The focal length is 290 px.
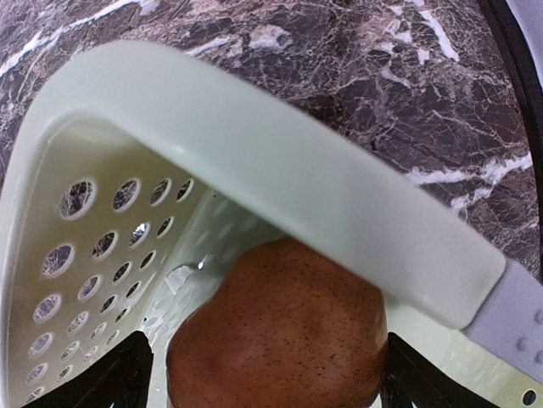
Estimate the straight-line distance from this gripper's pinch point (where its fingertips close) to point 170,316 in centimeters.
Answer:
5.1

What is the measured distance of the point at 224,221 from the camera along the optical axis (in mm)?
112

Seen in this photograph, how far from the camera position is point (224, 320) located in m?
0.07

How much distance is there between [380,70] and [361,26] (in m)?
0.02

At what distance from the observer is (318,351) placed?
0.07 meters

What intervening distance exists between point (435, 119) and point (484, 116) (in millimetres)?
25

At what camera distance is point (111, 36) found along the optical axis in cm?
11.3

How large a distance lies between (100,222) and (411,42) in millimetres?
126

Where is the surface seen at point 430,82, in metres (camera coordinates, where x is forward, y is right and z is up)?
(0.097, 0.067, 0.049)

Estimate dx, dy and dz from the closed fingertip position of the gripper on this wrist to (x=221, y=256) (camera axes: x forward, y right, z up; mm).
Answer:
(20, -17, 31)

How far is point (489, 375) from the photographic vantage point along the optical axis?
0.334ft

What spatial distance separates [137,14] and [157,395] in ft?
0.65

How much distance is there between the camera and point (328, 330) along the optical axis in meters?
0.07

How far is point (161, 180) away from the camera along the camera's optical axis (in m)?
0.07

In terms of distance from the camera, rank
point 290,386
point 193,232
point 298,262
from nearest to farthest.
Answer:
1. point 290,386
2. point 298,262
3. point 193,232

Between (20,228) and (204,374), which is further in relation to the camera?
(204,374)

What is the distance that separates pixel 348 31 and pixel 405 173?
0.06m

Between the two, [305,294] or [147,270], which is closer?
[305,294]

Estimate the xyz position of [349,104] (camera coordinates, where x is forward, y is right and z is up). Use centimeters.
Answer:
(10.3, 3.3, 3.8)

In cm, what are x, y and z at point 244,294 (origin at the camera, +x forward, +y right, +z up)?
(7.9, -0.5, -2.5)

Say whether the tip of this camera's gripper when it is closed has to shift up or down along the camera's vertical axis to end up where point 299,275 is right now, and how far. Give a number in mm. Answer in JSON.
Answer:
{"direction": "up", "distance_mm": 32}

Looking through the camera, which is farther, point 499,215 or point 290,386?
point 499,215

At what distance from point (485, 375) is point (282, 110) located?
16.8cm

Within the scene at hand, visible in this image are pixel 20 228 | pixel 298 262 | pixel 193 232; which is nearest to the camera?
pixel 20 228

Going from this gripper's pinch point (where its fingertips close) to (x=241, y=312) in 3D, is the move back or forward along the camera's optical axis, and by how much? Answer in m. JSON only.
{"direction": "back", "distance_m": 0.018}

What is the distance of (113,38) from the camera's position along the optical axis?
113 mm

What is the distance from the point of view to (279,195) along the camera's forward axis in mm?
29
